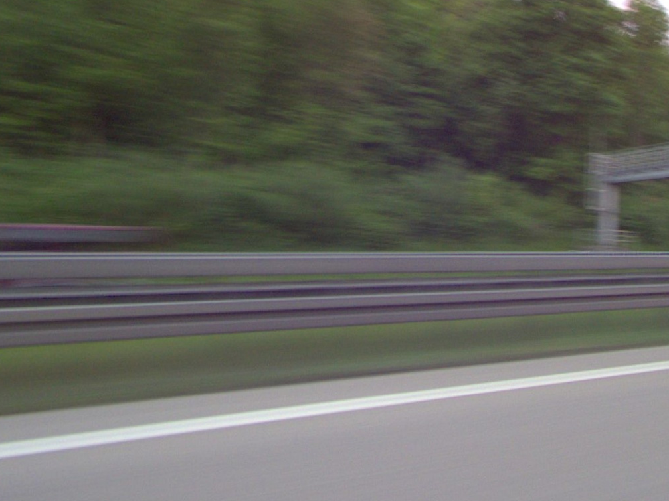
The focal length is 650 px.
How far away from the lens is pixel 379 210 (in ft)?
119

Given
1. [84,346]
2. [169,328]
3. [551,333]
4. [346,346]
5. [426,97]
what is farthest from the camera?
[426,97]

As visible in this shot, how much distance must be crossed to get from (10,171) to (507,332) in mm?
29762

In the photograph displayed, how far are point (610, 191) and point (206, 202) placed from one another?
25731mm

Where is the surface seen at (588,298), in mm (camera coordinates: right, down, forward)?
(3368, 632, 8336)

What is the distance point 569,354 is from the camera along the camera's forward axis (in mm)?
7378

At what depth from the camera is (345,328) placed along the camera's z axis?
7.94 metres

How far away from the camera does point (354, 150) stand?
131 feet

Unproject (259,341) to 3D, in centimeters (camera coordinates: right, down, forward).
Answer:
(-79, 95, 739)

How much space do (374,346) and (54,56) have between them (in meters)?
35.4

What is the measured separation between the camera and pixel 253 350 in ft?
23.4

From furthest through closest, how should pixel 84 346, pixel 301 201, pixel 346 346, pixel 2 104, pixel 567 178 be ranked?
pixel 567 178
pixel 2 104
pixel 301 201
pixel 346 346
pixel 84 346

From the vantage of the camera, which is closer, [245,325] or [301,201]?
[245,325]

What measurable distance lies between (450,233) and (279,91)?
18.8 metres

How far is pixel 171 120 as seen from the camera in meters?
43.4

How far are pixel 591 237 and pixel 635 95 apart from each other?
18.9 metres

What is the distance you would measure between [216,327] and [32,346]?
169 centimetres

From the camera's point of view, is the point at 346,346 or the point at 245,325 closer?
the point at 245,325

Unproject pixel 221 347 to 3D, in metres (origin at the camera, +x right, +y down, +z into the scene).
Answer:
(-1.15, 0.97, 7.13)

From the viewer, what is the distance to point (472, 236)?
3815cm

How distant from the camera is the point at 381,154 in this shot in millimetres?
44508

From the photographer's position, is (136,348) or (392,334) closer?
(136,348)

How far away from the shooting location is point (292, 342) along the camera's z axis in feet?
23.9
